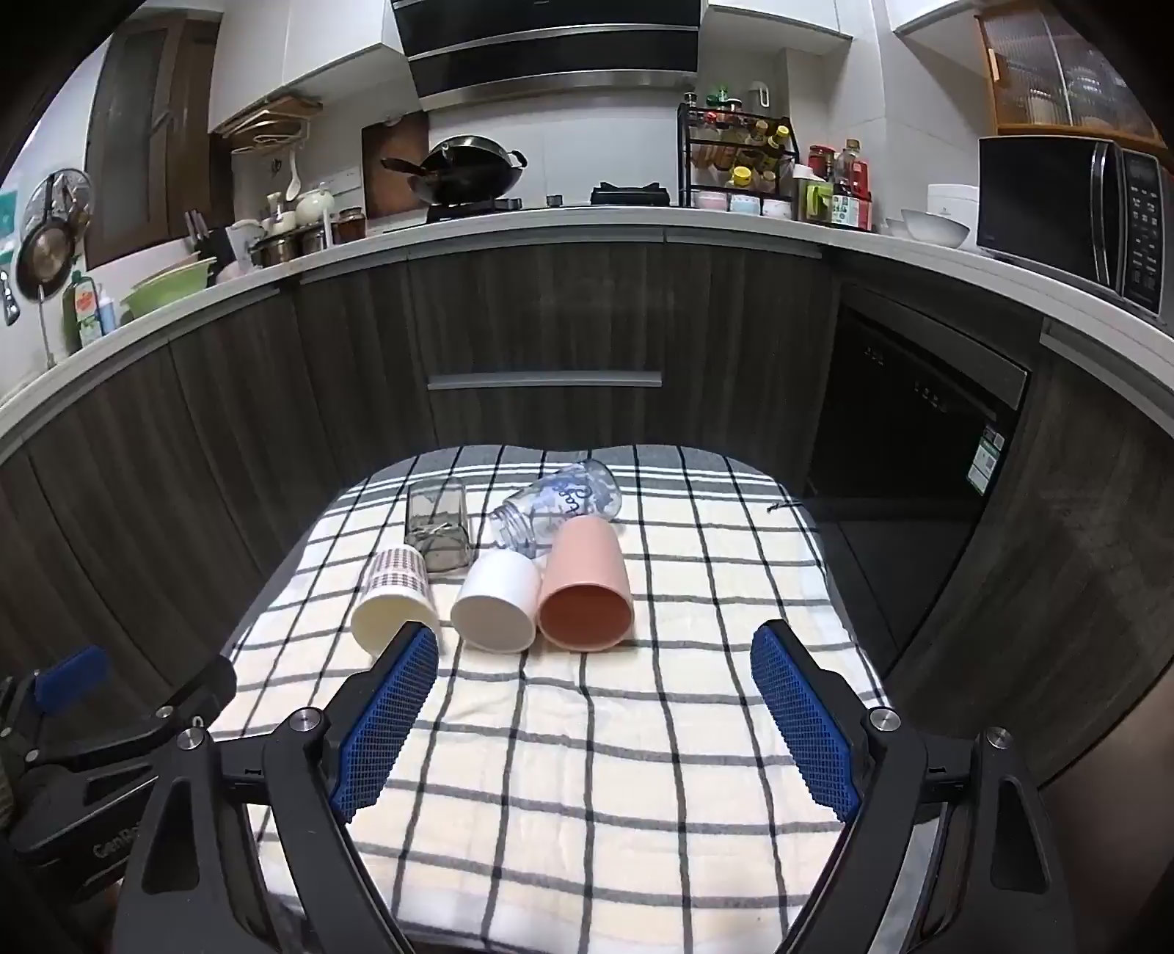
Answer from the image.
Query: How wide should I open the fingers to get around the white cup at pixel (495, 607), in centimeters?
Result: The white cup at pixel (495, 607) is approximately 6.0 centimeters in width.
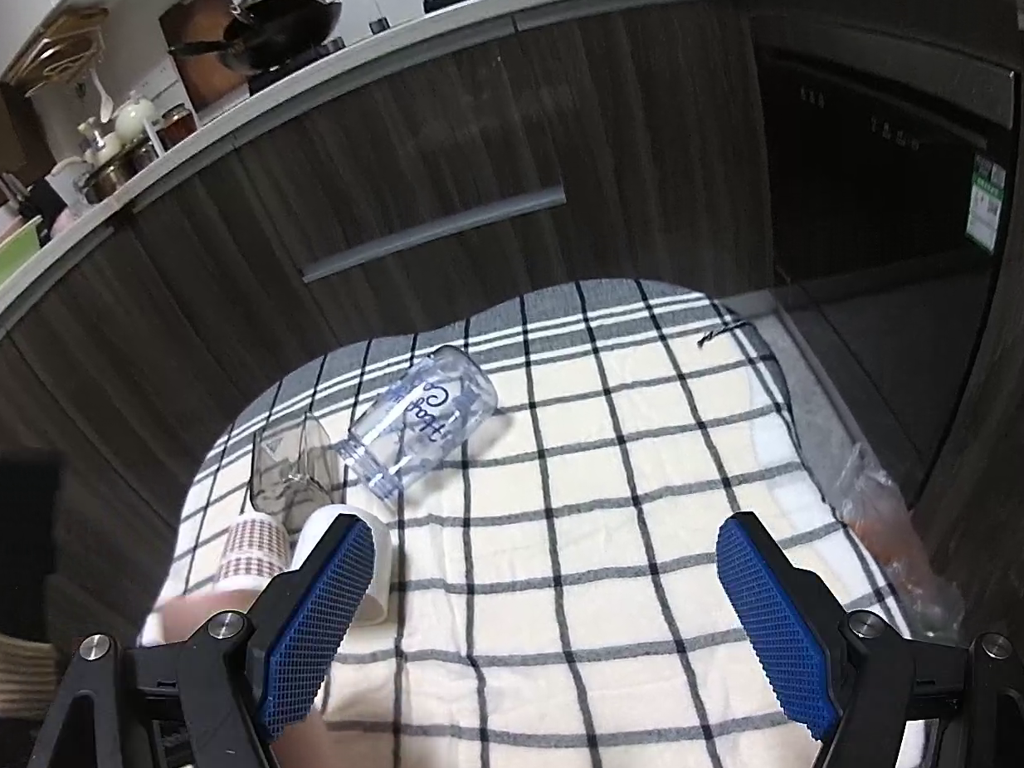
Query: How wide should I open the fingers to get around the cup at pixel (423, 417), in centimeters?
Result: The cup at pixel (423, 417) is approximately 6.6 centimeters in width.
